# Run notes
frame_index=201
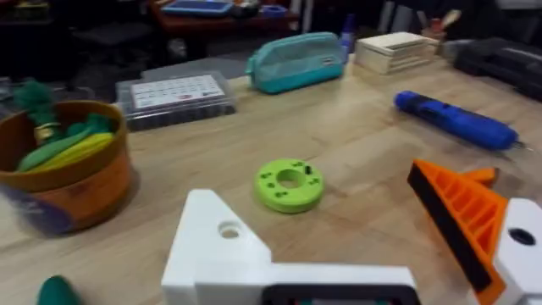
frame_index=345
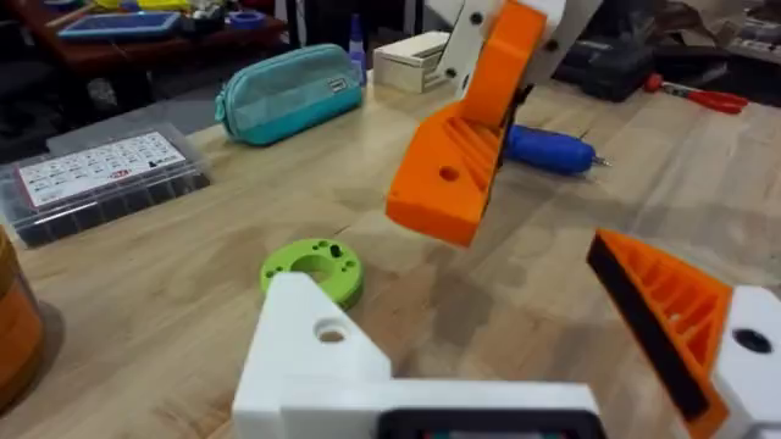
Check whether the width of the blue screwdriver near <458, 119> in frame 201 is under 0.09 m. yes
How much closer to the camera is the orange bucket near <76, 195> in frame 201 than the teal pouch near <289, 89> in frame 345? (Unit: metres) 0.315 m
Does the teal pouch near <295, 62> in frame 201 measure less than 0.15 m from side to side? yes
